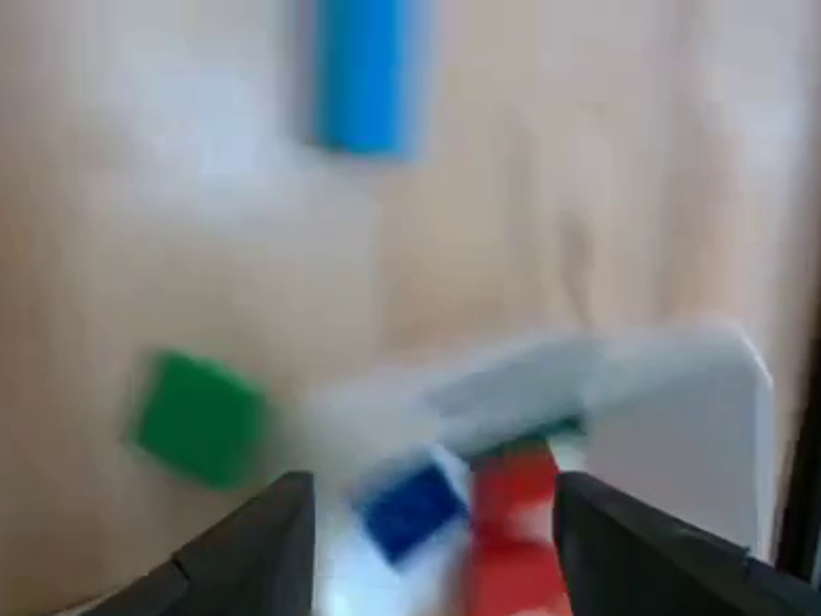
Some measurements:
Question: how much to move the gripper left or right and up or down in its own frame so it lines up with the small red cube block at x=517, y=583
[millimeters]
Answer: right by 41 mm and down by 103 mm

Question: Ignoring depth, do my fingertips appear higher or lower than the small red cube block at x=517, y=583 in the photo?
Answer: higher

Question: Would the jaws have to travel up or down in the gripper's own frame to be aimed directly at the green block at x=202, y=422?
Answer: down

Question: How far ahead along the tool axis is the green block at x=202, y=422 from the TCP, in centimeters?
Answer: 9.9 cm

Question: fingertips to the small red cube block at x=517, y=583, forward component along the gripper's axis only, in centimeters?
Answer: 11.7 cm

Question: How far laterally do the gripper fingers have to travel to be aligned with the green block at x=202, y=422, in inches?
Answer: left by 2.6 in

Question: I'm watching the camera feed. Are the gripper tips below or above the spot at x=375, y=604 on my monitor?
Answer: above

